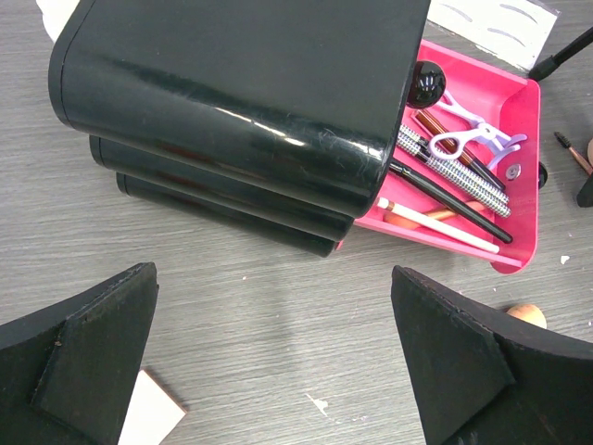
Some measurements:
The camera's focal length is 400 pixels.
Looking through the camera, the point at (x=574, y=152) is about 438 mm away.
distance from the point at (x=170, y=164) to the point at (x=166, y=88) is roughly 75 mm
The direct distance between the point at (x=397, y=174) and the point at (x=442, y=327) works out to 238 mm.
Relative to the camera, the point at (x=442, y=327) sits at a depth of 104 mm.
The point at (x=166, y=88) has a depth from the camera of 202 mm.
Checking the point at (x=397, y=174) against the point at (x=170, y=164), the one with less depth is the point at (x=170, y=164).
